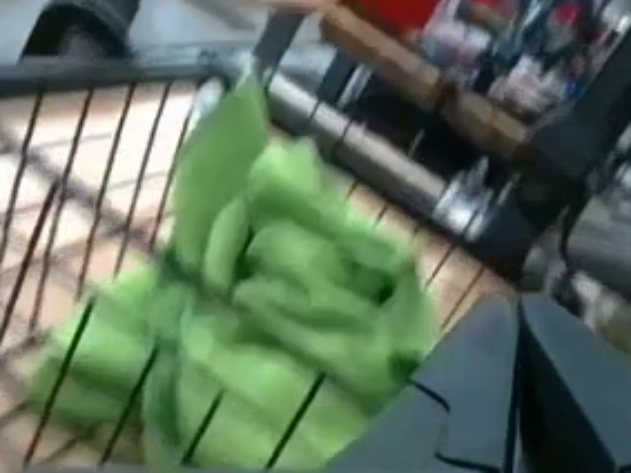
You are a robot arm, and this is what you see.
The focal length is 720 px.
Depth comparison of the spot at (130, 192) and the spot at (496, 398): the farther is the spot at (130, 192).
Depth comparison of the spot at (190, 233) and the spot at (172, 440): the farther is the spot at (190, 233).
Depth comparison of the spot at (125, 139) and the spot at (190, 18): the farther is the spot at (190, 18).
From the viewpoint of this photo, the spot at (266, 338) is 322 mm away.
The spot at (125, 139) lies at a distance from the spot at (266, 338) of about 300 mm.
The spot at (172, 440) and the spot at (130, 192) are 238 mm apart.
